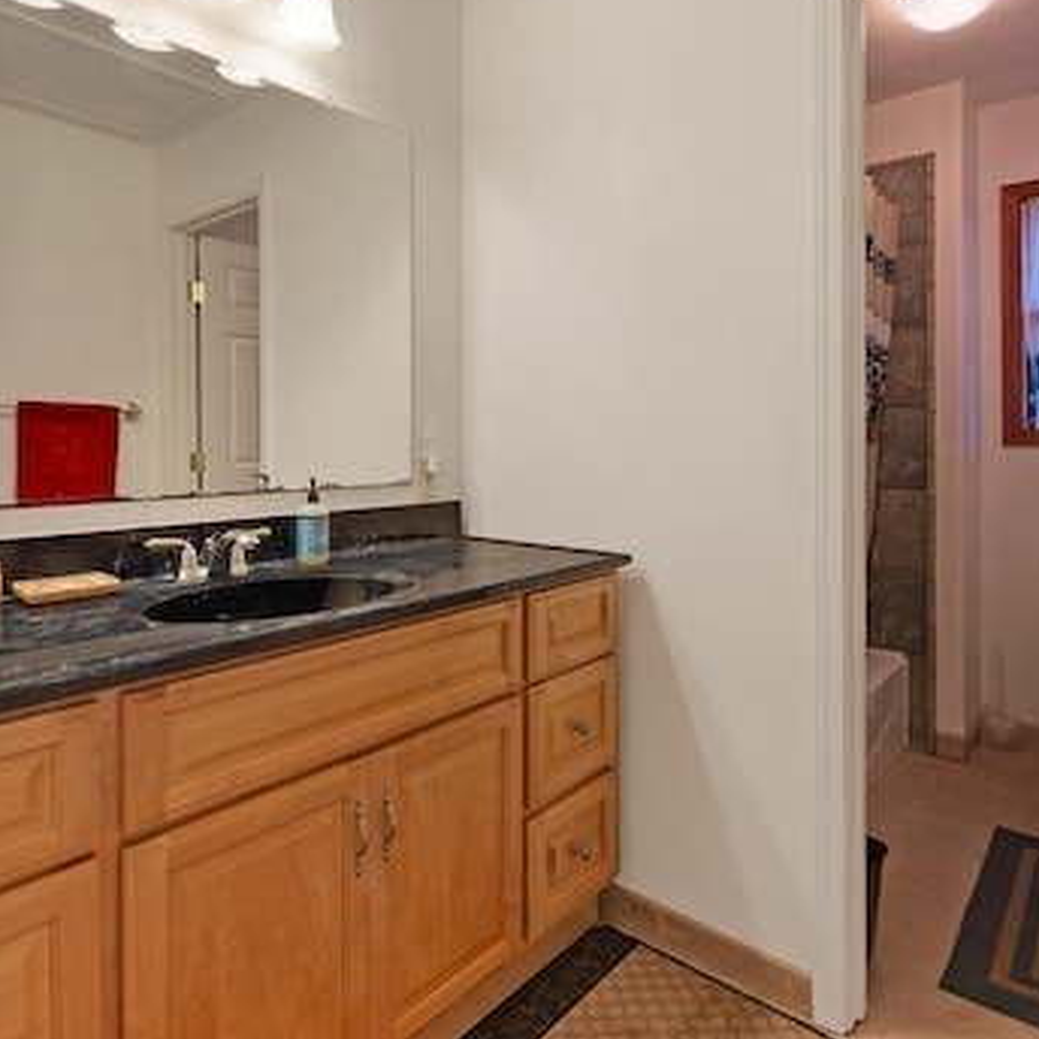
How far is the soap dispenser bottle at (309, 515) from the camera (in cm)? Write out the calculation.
Endpoints: (313, 476), (313, 564)
True span ≈ 19.9 cm
Span in the image = 564 - 476 = 88 px
Focal length ≈ 840 px
Depth = focal length · true span / span in the image = 840 · 19.9 / 88 = 190.0 cm
